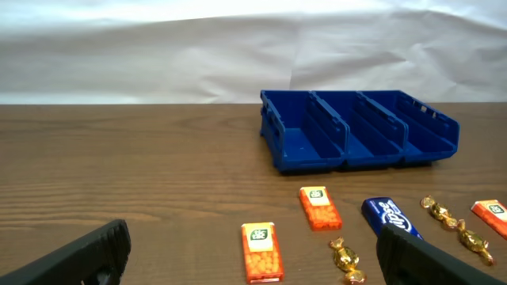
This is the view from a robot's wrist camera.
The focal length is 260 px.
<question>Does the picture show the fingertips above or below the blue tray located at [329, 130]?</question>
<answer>below</answer>
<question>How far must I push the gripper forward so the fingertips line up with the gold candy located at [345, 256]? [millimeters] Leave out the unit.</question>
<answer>127</answer>
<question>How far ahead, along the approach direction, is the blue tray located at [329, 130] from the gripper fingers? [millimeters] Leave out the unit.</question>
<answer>313</answer>
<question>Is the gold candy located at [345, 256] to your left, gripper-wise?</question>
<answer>no</answer>
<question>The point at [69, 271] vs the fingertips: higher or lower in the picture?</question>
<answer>lower</answer>
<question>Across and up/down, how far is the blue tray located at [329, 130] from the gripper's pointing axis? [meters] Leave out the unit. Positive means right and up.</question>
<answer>[0.111, -0.091]</answer>
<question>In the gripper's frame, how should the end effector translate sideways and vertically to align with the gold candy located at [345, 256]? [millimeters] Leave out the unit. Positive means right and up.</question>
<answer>[97, -158]</answer>
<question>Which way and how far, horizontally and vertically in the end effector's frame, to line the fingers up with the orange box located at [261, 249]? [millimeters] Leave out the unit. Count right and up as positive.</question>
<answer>[7, -148]</answer>
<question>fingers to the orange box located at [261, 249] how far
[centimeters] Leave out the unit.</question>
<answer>19.2</answer>
